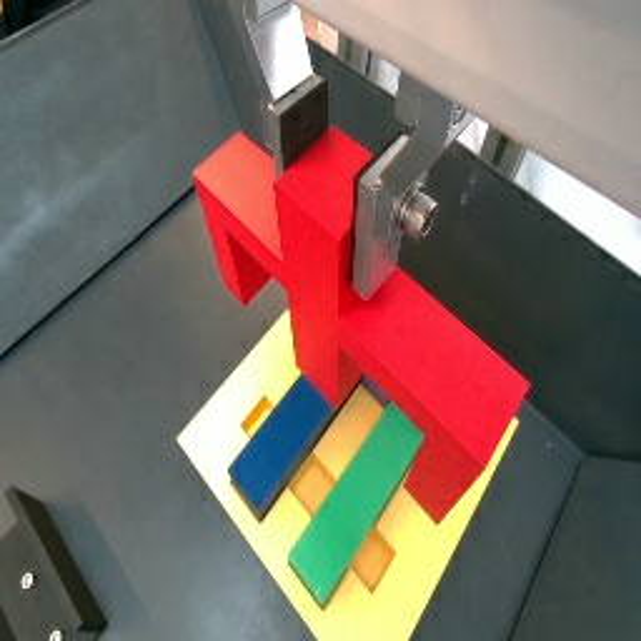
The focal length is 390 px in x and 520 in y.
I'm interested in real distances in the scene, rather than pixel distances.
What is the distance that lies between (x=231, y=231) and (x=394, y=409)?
0.21 m

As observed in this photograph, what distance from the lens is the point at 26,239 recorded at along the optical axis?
17.90 inches

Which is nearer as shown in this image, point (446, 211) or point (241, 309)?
point (446, 211)

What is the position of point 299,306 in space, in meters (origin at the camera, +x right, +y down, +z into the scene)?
(-0.006, -0.005, 0.174)

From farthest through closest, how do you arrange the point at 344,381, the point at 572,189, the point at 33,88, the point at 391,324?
1. the point at 572,189
2. the point at 33,88
3. the point at 344,381
4. the point at 391,324

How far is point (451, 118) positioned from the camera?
0.10m

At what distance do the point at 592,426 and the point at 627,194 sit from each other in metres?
0.41

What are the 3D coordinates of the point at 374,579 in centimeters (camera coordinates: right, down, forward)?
(5.1, 16.3, 32.6)

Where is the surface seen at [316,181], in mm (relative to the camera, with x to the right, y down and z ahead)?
(1, -36, 136)

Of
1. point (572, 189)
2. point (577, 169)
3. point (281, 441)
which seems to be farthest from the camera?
point (572, 189)

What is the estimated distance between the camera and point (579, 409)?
389mm

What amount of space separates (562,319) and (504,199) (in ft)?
0.33

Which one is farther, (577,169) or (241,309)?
(241,309)

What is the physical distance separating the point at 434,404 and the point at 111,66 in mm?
541

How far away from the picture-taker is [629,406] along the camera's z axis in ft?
1.13

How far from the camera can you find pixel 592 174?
63 millimetres

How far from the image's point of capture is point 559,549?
363 millimetres

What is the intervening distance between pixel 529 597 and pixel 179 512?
336 mm

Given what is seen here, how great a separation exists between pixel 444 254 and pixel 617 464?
22.7 centimetres

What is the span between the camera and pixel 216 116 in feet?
1.86

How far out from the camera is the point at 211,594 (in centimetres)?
35.8

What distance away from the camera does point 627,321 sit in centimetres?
30.9

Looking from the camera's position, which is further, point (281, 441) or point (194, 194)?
point (194, 194)
